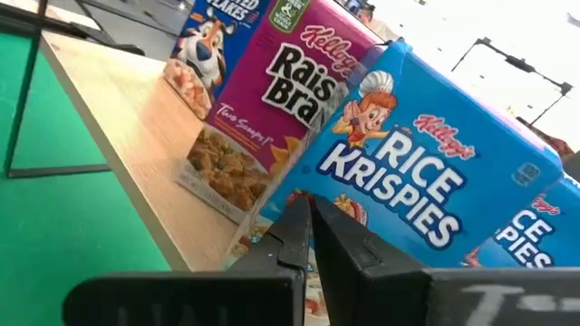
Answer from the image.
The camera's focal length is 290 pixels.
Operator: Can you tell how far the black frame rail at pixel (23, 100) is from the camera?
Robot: 24.3 cm
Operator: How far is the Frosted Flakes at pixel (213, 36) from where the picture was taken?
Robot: 23.6 cm
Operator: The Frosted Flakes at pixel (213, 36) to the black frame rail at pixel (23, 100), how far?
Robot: 16.8 cm
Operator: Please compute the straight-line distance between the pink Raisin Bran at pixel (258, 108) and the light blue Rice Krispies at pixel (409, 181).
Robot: 7.8 cm
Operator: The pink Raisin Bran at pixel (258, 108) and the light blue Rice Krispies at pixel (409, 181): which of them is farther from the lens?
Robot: the pink Raisin Bran
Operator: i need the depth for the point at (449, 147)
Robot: 10.2 cm
